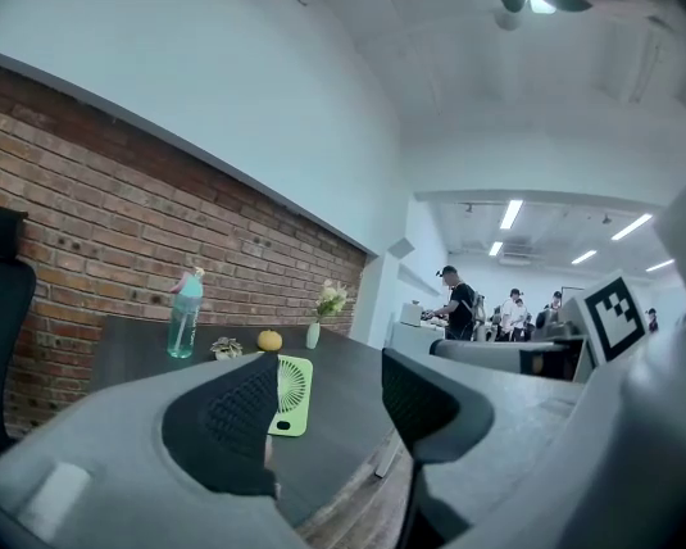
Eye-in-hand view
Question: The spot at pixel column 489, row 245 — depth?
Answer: 4937 mm

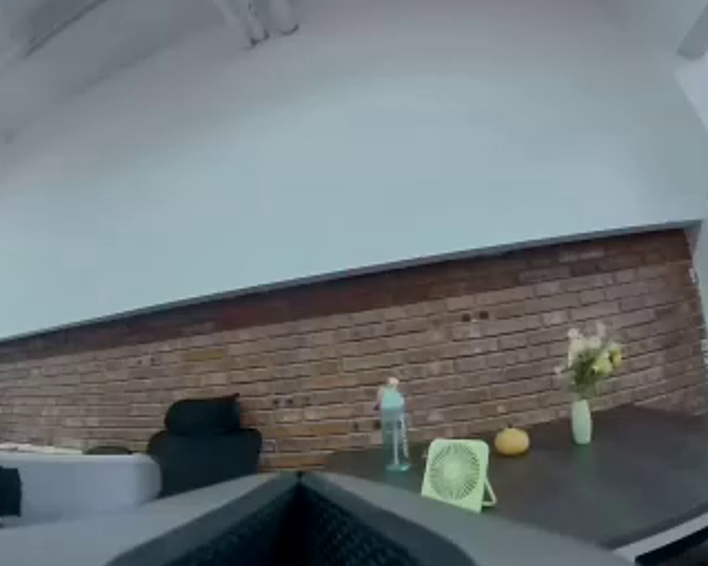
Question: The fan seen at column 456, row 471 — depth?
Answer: 609 mm

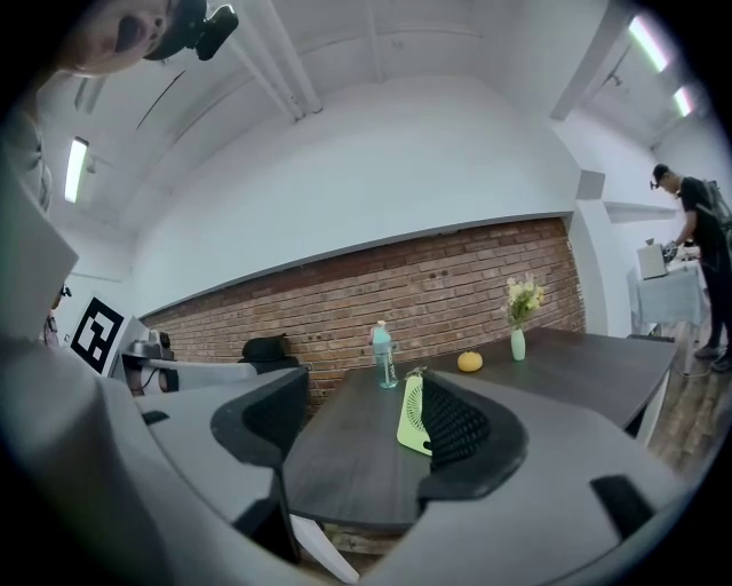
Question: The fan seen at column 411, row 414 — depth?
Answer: 342 mm

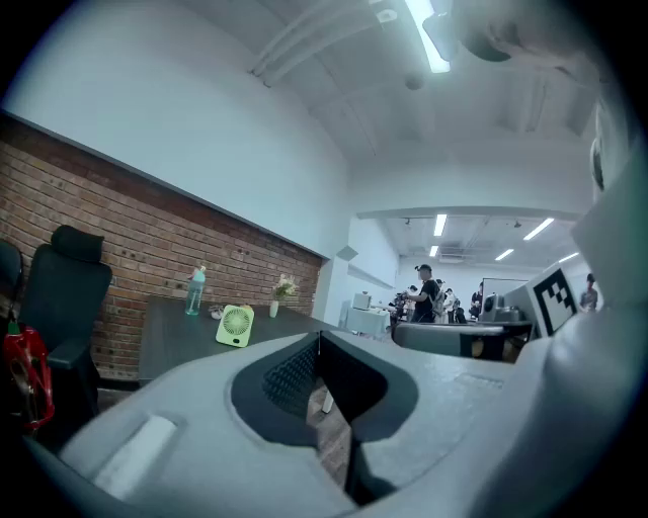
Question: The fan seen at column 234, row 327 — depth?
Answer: 562 mm

